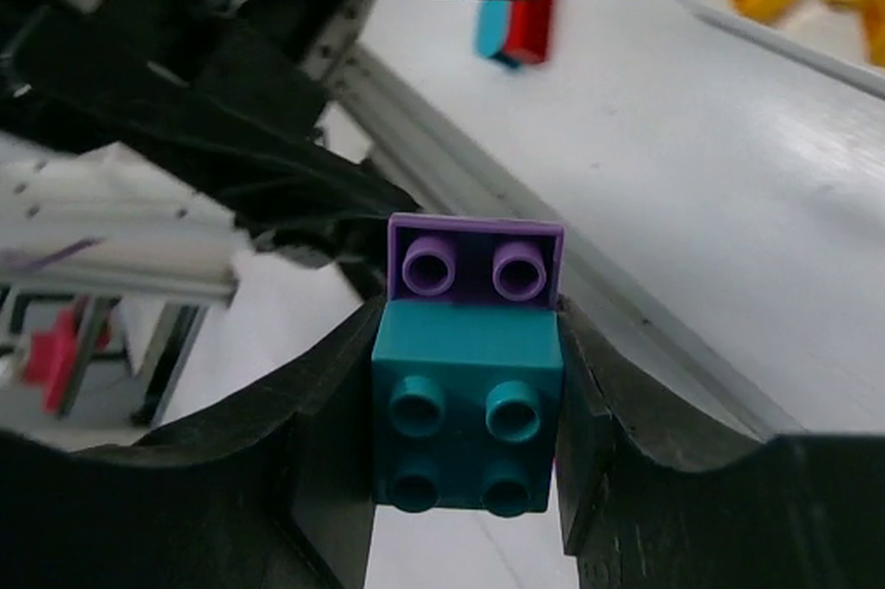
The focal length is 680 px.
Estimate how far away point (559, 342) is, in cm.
11.6
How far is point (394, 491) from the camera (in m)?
0.115
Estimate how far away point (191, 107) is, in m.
0.205
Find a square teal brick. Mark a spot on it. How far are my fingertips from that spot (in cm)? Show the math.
Where the fingertips would meet: at (470, 308), depth: about 14.9 cm
Square teal brick: at (469, 377), depth: about 10.9 cm
Forward = object depth - fingertip depth = 10.9 - 14.9 = -4.0 cm
Right of the fingertips: about 0.1 cm
Down from the fingertips: about 0.6 cm
Total distance = sqrt(forward^2 + right^2 + down^2) = sqrt((-4.0)^2 + 0.1^2 + 0.6^2) = 4.0 cm
